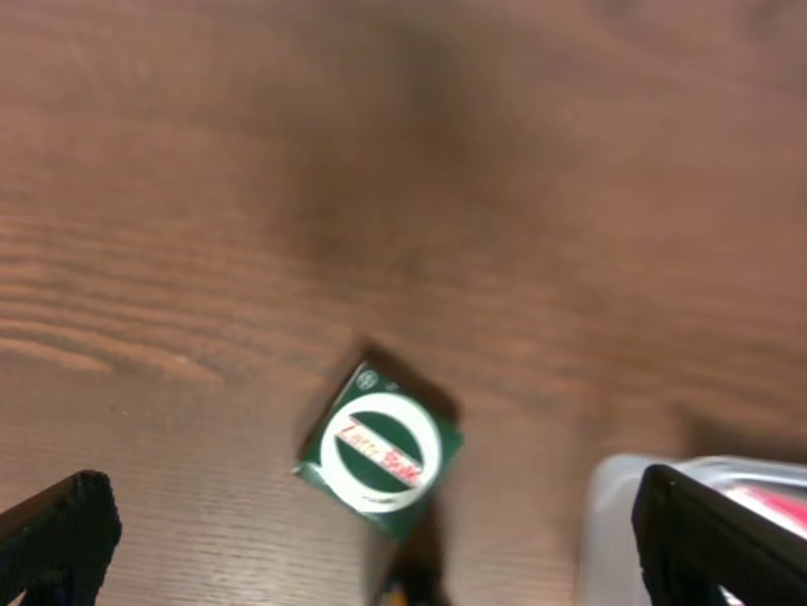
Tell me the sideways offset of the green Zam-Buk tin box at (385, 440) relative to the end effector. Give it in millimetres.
Roughly 13mm right for the green Zam-Buk tin box.
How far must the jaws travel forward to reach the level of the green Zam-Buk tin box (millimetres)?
Approx. 133mm.
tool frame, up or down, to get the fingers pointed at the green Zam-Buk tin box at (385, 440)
It's down.
